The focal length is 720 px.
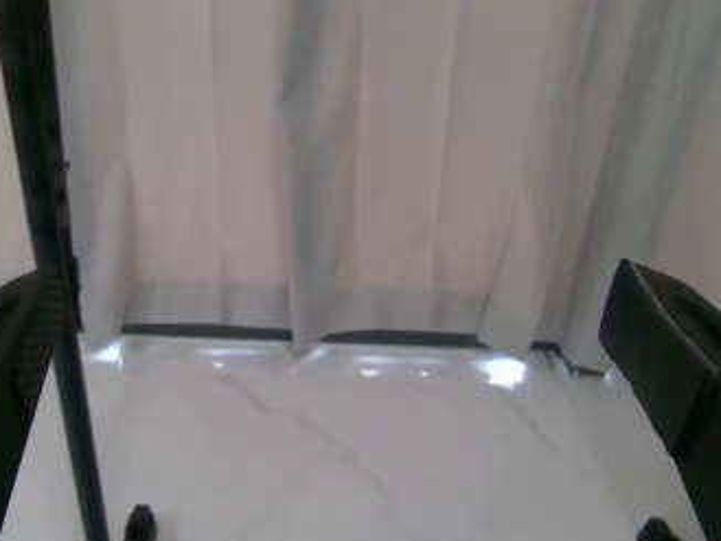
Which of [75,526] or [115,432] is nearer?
[75,526]

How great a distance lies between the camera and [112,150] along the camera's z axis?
4.119 ft

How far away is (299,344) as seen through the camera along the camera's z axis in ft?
4.447

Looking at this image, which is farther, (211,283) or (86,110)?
(211,283)

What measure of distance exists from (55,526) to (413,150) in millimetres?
861

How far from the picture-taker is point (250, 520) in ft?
3.273

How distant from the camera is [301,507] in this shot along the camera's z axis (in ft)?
3.383

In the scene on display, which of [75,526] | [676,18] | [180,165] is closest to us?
[75,526]

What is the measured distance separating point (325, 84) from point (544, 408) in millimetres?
691

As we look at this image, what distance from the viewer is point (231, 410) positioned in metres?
1.218

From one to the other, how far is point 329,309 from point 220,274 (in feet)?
0.739

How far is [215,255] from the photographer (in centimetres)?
136.7

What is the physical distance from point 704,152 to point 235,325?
890 mm

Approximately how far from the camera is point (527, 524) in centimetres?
105.2

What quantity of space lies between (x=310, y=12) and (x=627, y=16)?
1.617 ft

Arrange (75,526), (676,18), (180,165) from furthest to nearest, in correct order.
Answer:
(180,165)
(676,18)
(75,526)

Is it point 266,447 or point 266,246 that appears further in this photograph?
point 266,246

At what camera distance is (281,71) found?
1181 mm

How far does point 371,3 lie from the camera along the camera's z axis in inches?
46.94

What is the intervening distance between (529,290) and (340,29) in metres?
0.574

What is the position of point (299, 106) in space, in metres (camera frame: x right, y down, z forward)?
(-0.108, -0.279, 1.225)

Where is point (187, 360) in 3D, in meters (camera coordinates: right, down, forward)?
(-0.333, 0.173, 1.332)

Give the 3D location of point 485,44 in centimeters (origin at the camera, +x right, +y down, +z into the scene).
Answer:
(20.2, -37.3, 122.9)
